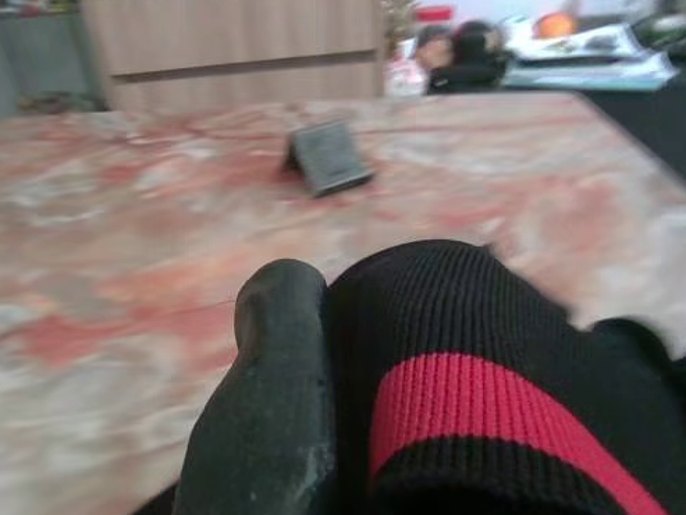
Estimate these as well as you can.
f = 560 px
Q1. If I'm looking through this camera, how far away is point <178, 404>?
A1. 10.2 inches

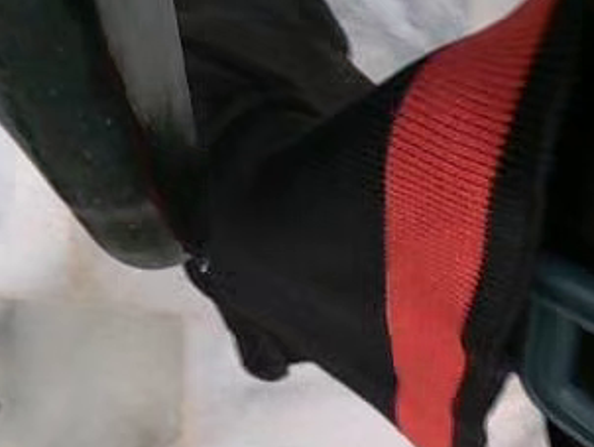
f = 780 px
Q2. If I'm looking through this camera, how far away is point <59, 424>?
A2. 37.1 inches

